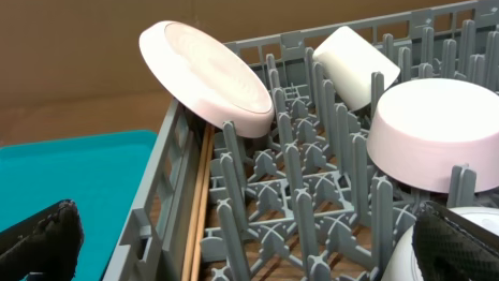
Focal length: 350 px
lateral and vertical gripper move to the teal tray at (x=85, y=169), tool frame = left 21.3 cm, then down 21.1 cm
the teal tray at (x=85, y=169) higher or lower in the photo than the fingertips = higher
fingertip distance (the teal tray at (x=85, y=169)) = 42.2 cm
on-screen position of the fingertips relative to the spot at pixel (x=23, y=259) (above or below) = above
